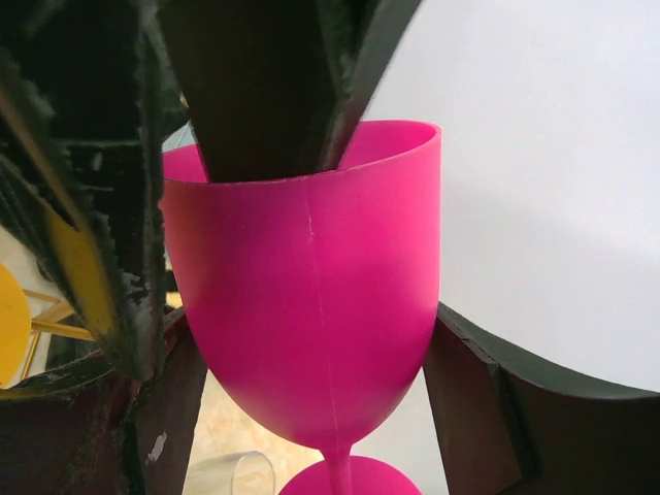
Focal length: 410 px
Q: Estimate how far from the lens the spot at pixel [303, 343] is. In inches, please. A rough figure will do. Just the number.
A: 3
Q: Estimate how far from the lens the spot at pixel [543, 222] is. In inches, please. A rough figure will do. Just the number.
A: 20
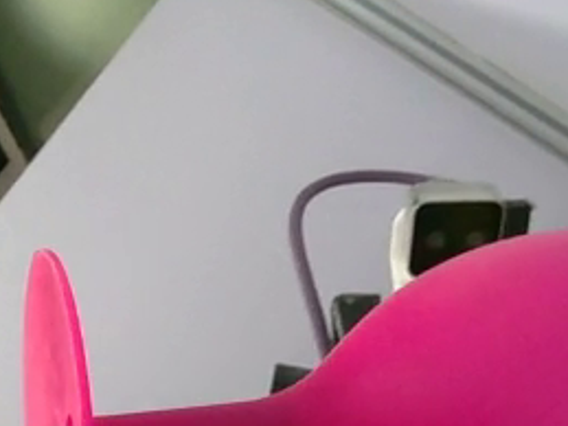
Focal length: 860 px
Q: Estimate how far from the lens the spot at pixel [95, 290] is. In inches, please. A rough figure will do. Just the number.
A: 34
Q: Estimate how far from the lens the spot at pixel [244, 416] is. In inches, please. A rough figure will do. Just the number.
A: 7
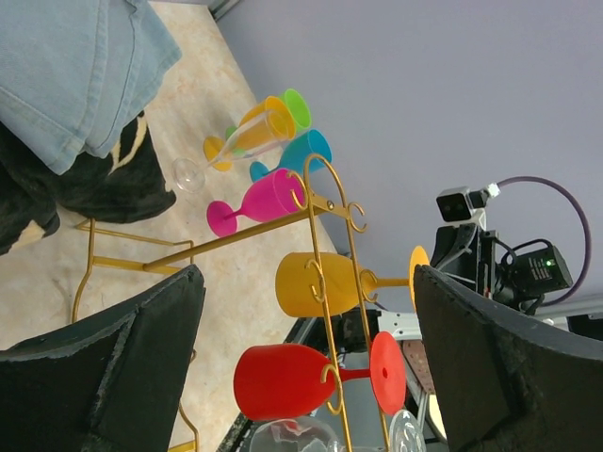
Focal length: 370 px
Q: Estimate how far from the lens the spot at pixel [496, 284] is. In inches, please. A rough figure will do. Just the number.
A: 18
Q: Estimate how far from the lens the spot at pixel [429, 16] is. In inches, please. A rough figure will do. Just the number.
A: 30
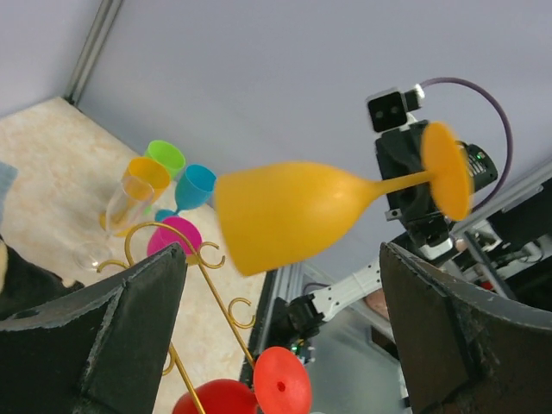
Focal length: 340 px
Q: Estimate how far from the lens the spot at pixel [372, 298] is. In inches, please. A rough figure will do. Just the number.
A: 45
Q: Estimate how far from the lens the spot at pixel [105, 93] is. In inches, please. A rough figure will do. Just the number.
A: 35
